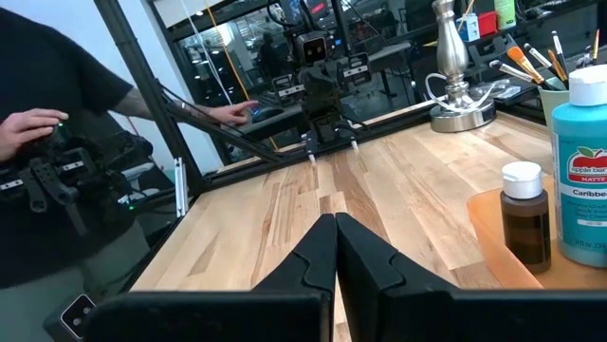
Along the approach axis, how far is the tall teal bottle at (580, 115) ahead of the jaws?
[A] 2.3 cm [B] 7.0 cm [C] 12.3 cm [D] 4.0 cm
C
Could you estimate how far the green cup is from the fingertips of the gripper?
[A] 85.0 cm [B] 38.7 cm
B
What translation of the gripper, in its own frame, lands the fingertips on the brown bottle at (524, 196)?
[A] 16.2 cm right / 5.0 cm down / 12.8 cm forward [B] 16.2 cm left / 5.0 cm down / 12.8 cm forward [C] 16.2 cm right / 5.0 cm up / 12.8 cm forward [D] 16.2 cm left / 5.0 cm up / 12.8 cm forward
A
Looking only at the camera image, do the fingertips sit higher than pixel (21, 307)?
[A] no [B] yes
B
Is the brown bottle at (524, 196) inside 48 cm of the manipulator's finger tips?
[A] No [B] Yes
B
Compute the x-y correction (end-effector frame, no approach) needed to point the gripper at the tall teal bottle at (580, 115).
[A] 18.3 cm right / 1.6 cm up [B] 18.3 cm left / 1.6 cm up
A
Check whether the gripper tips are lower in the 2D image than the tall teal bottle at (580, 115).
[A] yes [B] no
A
